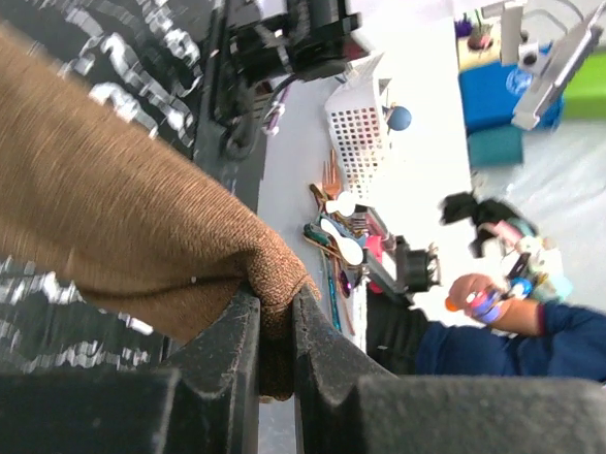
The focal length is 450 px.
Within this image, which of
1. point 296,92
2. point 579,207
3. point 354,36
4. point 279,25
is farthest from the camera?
point 579,207

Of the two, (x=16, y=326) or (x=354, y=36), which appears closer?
(x=16, y=326)

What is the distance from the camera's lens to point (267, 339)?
0.382 ft

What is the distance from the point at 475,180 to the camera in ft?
8.776

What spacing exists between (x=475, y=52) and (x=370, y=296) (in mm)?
2177

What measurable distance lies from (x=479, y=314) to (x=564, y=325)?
7.54 inches

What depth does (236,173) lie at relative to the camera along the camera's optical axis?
476 millimetres

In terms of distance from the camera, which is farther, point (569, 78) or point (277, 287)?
point (569, 78)

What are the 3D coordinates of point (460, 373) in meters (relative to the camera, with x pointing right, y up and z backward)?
(0.370, -0.343, -1.056)

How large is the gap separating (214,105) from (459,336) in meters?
0.925

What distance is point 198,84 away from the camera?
1.397ft

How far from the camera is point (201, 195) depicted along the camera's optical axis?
0.140 metres

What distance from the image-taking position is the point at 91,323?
281 millimetres

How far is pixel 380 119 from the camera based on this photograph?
726 mm

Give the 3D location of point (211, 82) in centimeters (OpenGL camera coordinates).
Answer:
(-9.3, 14.7, -44.9)

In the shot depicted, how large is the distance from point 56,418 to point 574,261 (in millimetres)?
2796

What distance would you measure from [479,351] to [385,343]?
0.221m

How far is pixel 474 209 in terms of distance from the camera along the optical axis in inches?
93.57

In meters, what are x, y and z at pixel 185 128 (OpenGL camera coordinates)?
(-0.106, 0.089, -0.399)

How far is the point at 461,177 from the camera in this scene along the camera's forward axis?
8.241ft

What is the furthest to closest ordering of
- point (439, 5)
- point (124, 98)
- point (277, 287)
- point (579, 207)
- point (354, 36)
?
point (579, 207), point (354, 36), point (439, 5), point (124, 98), point (277, 287)

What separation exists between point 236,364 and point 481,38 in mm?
3143
